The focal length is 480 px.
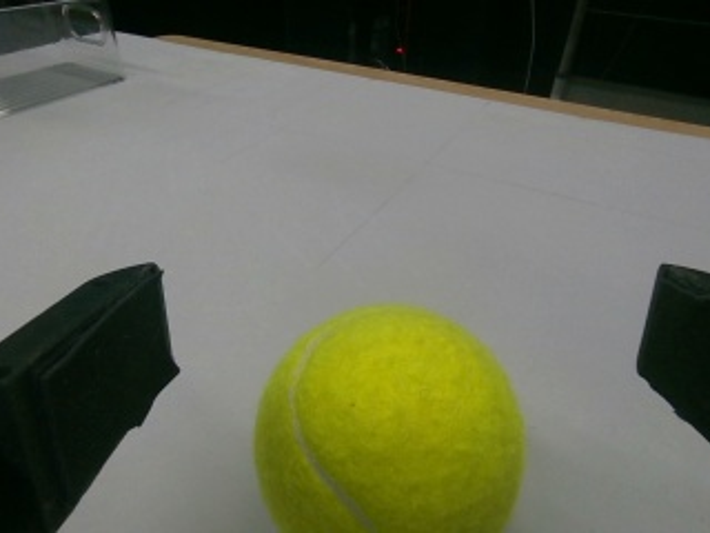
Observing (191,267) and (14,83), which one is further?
(14,83)

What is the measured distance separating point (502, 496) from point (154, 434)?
115 millimetres

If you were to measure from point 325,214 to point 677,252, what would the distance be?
0.618 ft

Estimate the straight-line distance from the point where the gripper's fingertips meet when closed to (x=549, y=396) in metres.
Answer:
0.095

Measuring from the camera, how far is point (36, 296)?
0.214 m

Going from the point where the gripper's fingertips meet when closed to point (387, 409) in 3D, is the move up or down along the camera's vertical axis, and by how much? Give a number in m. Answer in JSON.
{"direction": "down", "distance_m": 0.021}

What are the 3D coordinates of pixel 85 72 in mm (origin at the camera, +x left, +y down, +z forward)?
(240, -173, 431)

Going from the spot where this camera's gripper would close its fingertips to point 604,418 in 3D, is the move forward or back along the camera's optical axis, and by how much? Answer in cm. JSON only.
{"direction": "forward", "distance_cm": 5.4}

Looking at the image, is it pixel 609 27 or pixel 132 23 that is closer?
pixel 132 23

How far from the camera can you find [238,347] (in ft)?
0.626

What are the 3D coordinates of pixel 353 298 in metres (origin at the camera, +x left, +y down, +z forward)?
(0.000, 0.014, 0.215)

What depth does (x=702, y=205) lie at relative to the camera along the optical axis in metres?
0.287

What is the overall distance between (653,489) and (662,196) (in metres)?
0.211

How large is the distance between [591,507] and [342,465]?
95 mm

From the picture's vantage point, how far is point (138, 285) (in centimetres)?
7.9

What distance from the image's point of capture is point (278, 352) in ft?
0.622

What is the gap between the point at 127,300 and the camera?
0.076 metres

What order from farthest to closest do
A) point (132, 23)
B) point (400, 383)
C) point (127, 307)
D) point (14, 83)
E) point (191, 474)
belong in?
point (132, 23)
point (14, 83)
point (191, 474)
point (400, 383)
point (127, 307)

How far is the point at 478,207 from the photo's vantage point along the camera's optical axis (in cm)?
28.0

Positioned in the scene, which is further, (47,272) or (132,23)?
(132,23)

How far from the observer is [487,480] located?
0.094 meters

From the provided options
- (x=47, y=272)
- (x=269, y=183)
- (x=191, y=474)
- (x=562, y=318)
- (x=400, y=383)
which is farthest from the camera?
(x=269, y=183)

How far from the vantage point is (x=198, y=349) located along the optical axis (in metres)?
0.190

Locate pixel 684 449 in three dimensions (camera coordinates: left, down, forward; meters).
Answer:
(-0.109, 0.061, 0.157)

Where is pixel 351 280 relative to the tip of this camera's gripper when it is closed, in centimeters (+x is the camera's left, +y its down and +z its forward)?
(1.2, 0.0, 11.3)

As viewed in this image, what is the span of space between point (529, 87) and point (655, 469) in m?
1.575

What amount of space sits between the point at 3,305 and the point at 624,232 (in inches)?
12.09
